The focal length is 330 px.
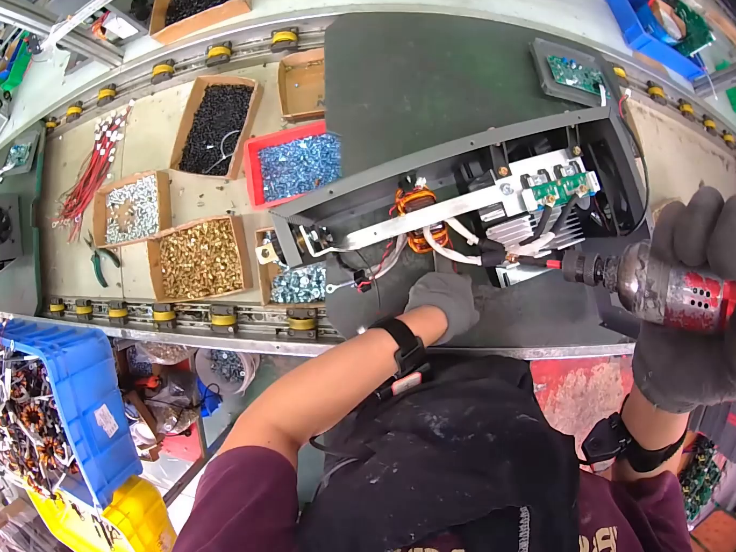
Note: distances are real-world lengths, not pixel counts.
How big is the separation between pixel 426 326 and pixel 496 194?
16.4 centimetres

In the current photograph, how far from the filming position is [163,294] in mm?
614

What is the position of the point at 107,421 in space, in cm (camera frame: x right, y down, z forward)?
(-59.8, 33.7, 53.5)

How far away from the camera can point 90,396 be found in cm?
48.5

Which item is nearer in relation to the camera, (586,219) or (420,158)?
(420,158)

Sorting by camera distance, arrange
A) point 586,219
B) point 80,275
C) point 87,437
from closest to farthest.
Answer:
point 586,219, point 87,437, point 80,275

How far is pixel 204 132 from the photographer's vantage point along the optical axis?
57.8 cm

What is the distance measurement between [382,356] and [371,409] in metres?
0.087

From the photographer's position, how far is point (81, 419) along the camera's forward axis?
1.460 ft

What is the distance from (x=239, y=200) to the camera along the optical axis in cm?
60.9

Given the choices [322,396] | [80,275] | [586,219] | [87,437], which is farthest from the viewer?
[80,275]

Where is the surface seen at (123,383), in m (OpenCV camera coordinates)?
(-0.944, 0.413, 0.978)

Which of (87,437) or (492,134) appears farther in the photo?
(87,437)

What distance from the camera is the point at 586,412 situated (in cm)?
55.2

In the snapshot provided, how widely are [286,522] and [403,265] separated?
399mm

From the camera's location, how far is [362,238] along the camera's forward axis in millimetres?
350

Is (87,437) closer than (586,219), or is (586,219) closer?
(586,219)

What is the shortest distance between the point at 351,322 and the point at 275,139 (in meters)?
0.361

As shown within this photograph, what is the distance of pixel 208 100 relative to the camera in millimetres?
568

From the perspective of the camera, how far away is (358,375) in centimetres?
30.4

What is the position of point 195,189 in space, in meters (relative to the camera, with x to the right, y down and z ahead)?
(-0.357, -0.189, 0.612)

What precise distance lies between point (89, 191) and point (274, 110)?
0.551m

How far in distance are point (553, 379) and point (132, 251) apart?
95.3 centimetres
